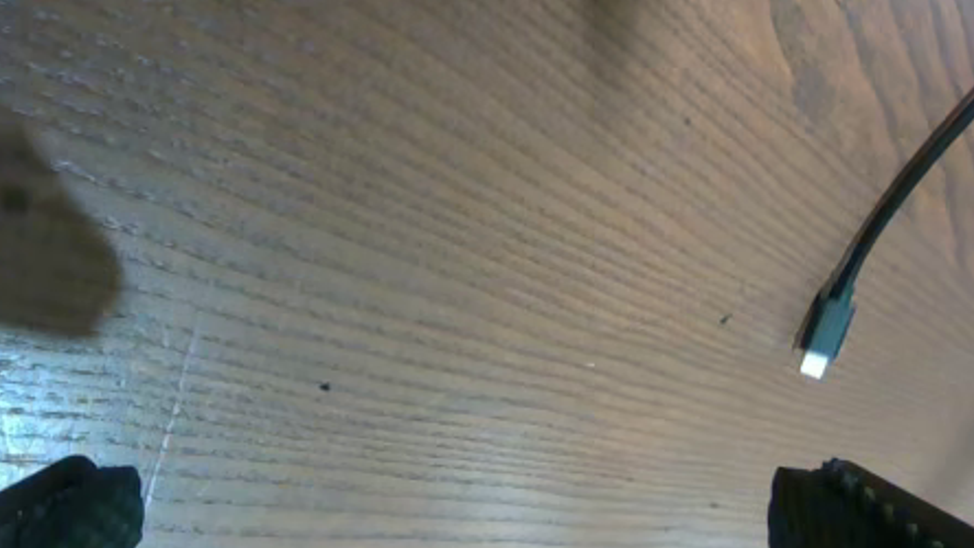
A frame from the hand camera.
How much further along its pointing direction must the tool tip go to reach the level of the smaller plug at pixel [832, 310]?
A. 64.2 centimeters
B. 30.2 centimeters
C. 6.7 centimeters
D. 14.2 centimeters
D
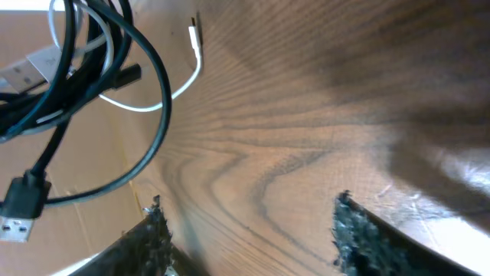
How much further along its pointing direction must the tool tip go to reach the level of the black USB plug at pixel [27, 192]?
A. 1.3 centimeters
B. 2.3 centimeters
B
